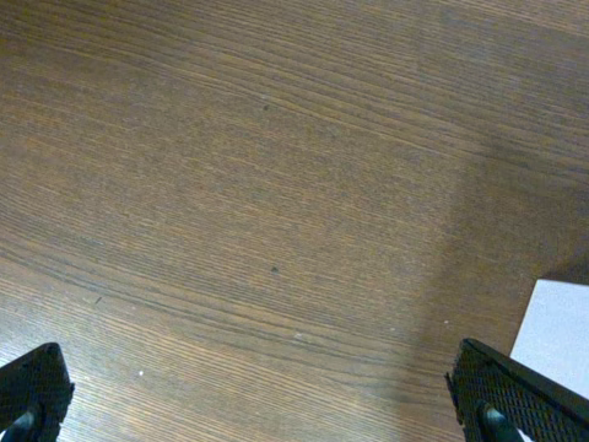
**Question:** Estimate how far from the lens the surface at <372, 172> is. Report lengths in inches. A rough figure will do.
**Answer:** approx. 11 in

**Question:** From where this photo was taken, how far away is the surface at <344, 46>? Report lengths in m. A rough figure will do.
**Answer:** approx. 0.29 m

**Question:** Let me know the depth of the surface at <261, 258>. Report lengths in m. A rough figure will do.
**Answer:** approx. 0.28 m

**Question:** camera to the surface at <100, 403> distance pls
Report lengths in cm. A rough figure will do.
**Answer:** approx. 27 cm

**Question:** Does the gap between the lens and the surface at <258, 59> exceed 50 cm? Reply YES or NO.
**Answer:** NO

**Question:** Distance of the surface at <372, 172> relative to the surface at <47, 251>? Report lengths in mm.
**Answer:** approx. 240 mm

